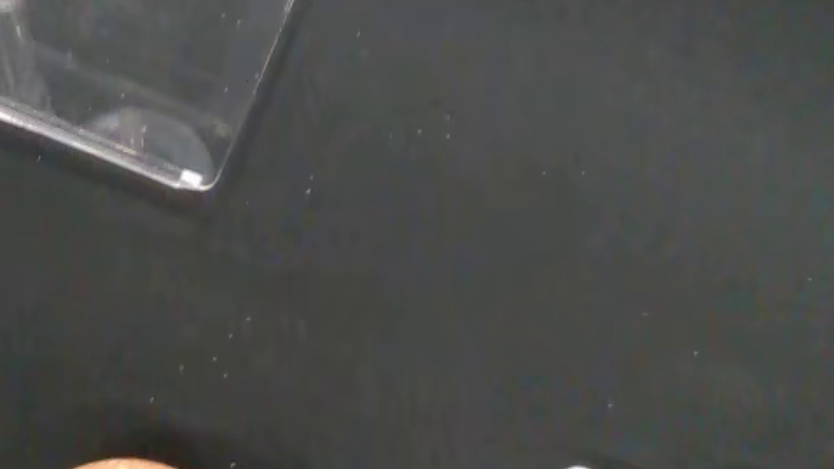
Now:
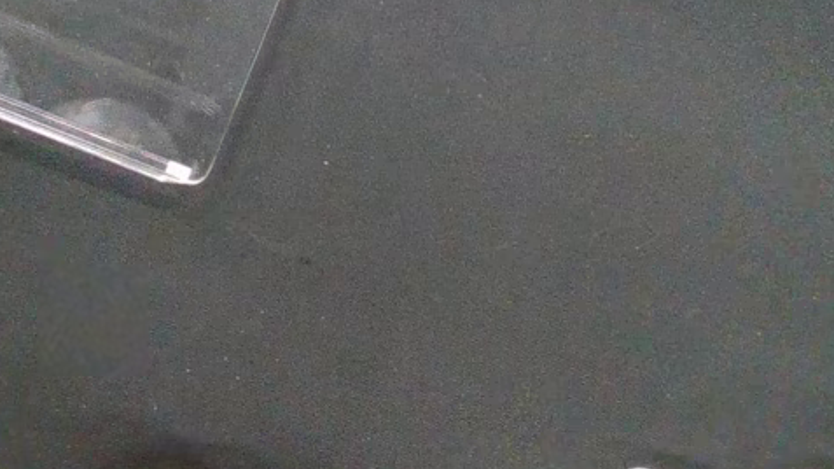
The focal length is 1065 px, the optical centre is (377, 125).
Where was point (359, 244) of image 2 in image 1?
[343, 258]
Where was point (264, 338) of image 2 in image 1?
[255, 339]
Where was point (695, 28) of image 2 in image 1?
[659, 77]
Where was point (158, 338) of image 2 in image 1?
[161, 334]
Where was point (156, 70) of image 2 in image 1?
[170, 99]
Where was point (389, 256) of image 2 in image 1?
[370, 271]
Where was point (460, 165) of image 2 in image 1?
[438, 192]
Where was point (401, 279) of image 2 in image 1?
[380, 291]
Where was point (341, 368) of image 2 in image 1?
[323, 368]
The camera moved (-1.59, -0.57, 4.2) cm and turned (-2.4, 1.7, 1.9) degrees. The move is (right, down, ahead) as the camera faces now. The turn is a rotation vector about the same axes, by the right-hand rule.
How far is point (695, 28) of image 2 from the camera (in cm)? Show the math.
In image 1: (659, 77)
Lens distortion: small
Corrected for the turn = (659, 77) rotated by (2.4, -1.7, -1.9) degrees = (624, 24)
Shift in x = 624 − 695 = -71 px
Pixels from centre = 624 − 377 = 247 px
Depth = (focal length × move right − pixels from centre × move ahead) ÷ shift = (1065 × (-1.59) − 247 × 4.2) ÷ (-71) = (-1693.35 − 1037.4) ÷ (-71) = -2730.75 ÷ (-71) = 38.5 cm
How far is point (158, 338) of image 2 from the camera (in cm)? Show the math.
In image 1: (161, 334)
Lens distortion: small
Corrected for the turn = (161, 334) rotated by (2.4, -1.7, -1.9) degrees = (136, 297)
Shift in y = 297 − 338 = -41 px
Pixels from centre = 297 − 125 = 172 px
Depth = (focal length × move down − pixels from centre × move ahead) ÷ shift = (1065 × (-0.57) − 172 × 4.2) ÷ (-41) = (-607.05 − 722.4) ÷ (-41) = -1329.45 ÷ (-41) = 32.4 cm
